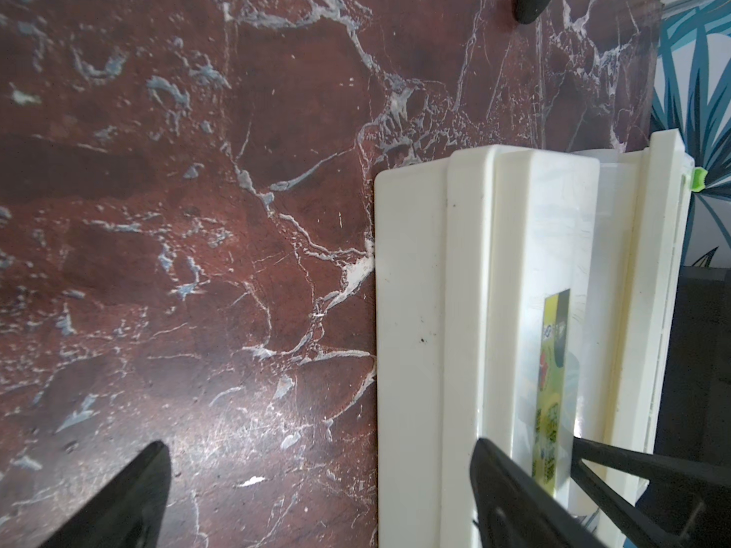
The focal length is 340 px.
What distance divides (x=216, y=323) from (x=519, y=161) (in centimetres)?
14.8

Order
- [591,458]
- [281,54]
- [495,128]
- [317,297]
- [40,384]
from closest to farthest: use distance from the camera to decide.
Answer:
[40,384] → [281,54] → [317,297] → [591,458] → [495,128]

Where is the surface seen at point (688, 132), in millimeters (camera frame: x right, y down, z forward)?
(486, -205, 584)

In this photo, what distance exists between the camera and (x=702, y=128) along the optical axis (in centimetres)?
57.2

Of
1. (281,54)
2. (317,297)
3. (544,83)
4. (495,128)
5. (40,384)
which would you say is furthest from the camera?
(544,83)

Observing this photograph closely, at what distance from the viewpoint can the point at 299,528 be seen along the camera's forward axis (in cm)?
20.4

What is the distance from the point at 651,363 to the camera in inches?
12.99

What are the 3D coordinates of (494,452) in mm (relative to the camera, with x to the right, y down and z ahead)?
(32, 42, 92)

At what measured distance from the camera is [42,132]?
0.103 meters

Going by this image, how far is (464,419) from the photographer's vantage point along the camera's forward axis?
17.4 centimetres

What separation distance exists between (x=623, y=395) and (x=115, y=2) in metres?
0.417

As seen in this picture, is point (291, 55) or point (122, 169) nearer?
point (122, 169)

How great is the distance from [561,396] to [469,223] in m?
0.109

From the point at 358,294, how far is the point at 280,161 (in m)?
0.090

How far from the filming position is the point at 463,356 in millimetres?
169

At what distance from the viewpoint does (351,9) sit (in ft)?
0.603

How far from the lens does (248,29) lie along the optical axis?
0.147m

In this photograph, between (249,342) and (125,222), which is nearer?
(125,222)

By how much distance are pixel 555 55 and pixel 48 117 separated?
0.404m

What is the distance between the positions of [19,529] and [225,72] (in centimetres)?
19.2

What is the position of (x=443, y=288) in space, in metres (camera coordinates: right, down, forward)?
(0.037, 0.006, 0.173)

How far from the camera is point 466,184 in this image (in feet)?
0.506

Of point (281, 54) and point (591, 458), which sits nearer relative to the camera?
point (281, 54)
